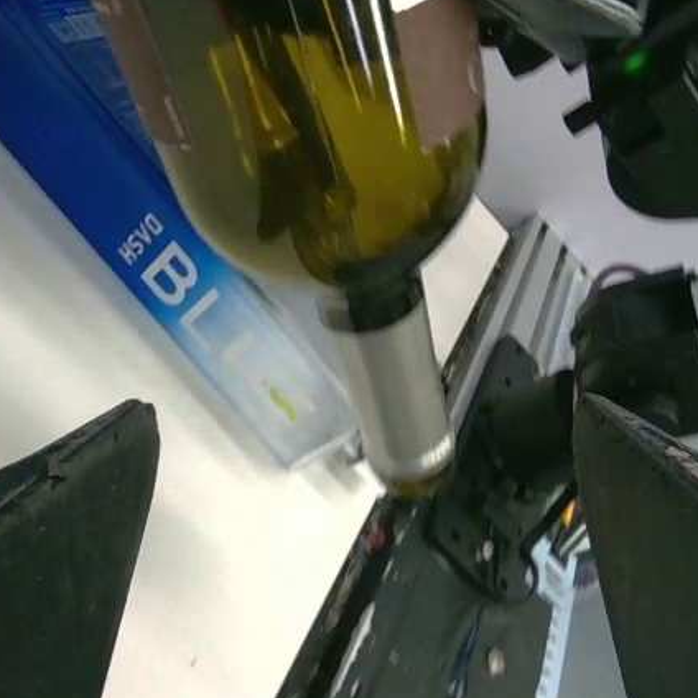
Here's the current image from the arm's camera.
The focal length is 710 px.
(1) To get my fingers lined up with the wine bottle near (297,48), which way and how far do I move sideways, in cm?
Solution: I'd say 1.1cm left.
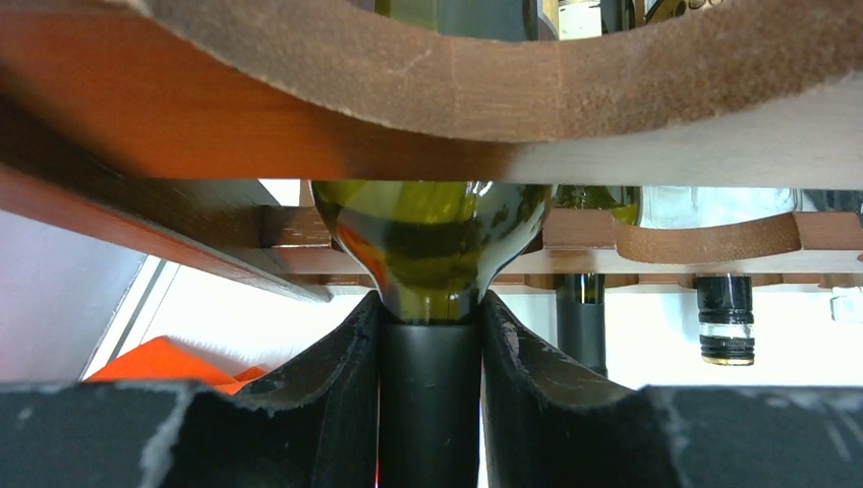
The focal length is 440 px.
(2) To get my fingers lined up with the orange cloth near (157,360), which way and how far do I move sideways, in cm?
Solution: I'd say 16.3cm left.
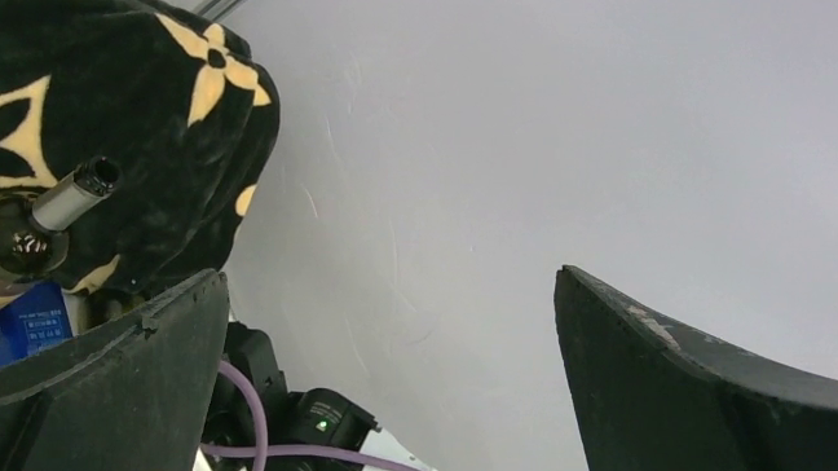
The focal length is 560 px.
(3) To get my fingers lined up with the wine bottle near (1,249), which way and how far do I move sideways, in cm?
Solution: I'd say 29.7cm left.
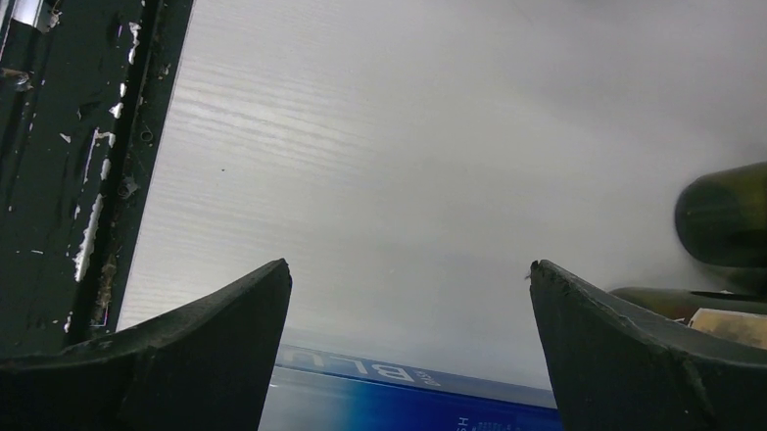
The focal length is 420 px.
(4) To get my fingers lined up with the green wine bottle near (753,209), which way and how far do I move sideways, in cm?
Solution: I'd say 22.3cm right.
